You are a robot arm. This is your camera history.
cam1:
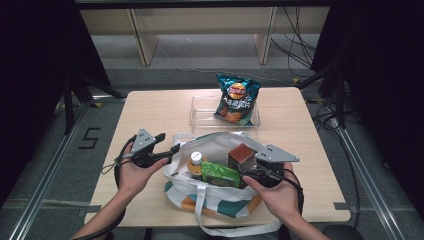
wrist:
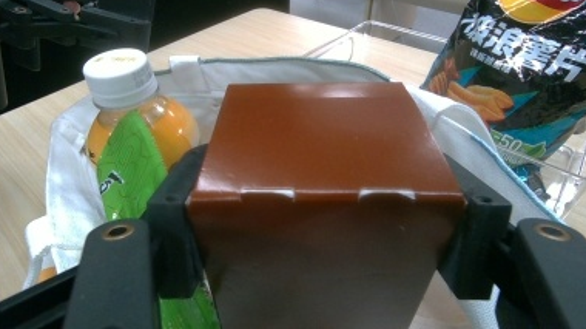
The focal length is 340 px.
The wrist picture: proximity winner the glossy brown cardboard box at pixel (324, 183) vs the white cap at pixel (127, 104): glossy brown cardboard box
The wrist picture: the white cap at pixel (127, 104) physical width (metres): 0.029
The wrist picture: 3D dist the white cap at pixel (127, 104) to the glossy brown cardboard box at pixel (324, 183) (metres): 0.122
